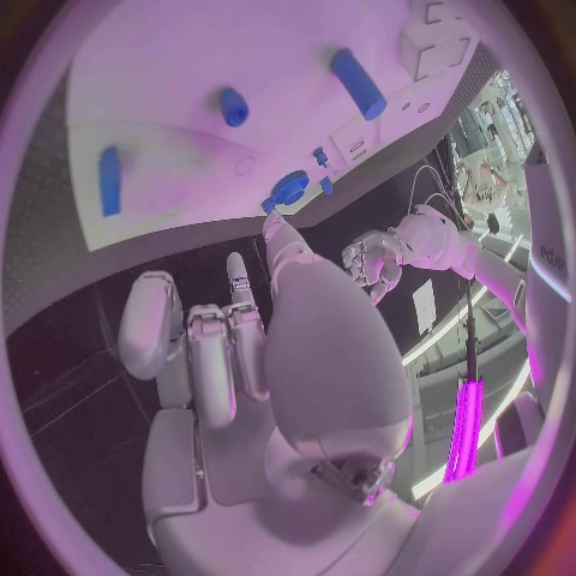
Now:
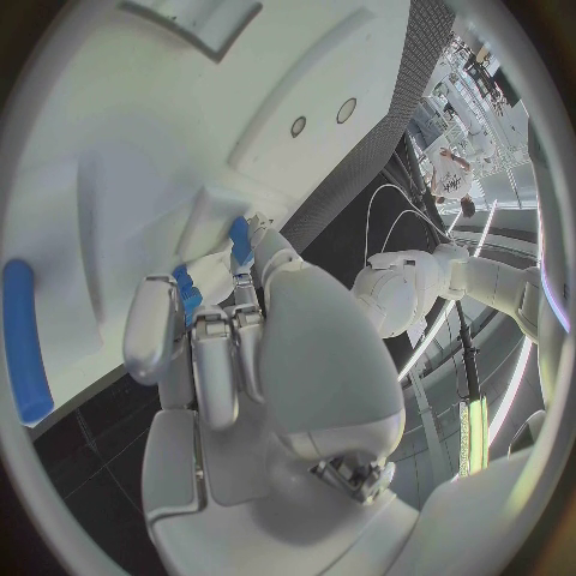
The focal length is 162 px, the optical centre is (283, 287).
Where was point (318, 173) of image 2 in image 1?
[394, 136]
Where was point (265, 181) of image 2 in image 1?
[380, 125]
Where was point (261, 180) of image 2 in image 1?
[379, 123]
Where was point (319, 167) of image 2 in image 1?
[396, 132]
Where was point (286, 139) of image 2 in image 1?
[397, 110]
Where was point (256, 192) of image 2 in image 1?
[372, 128]
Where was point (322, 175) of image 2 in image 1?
[394, 139]
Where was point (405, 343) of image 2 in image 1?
[413, 327]
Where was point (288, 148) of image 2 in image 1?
[395, 114]
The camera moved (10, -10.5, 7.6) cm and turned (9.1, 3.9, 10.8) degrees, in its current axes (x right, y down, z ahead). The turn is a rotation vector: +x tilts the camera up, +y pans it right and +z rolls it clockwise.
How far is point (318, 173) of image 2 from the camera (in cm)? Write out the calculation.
Same point in image 1: (394, 136)
Lens distortion: too large to triangulate
Depth by eye: about 16.7 cm
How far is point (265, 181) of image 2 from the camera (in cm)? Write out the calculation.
Same point in image 1: (380, 125)
Lens distortion: too large to triangulate
Depth by eye: about 11.3 cm
